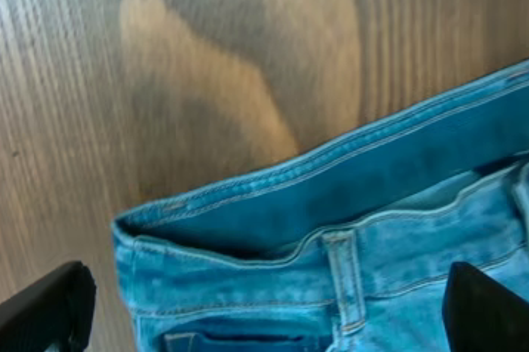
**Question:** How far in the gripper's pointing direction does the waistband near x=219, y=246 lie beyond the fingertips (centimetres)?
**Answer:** 9.7 centimetres forward.

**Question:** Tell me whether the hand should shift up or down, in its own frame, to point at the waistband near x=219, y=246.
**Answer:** Go down.

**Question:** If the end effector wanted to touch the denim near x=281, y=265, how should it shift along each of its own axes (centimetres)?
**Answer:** The gripper should go 0.5 centimetres right, 8.0 centimetres down and 9.0 centimetres forward.

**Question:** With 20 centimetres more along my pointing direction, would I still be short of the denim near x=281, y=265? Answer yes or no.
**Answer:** No.

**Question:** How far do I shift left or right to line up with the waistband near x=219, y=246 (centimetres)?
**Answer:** It's 2.3 centimetres left.

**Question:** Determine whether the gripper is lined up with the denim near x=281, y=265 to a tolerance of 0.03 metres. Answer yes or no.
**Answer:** No.

